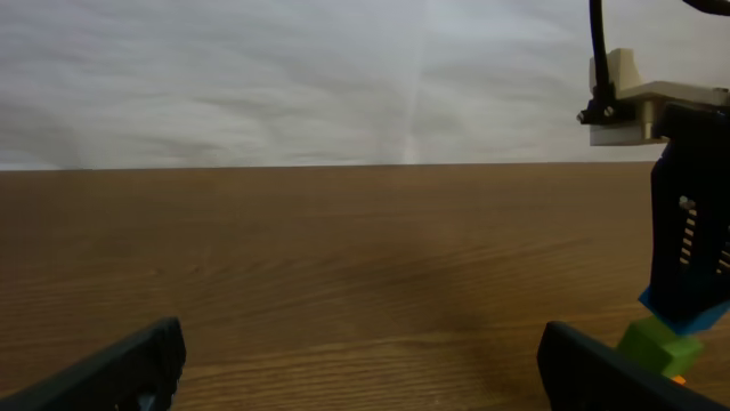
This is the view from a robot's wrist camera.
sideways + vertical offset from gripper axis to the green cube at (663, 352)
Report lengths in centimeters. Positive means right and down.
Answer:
(17.6, 10.0)
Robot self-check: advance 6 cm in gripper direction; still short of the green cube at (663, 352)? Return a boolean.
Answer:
True
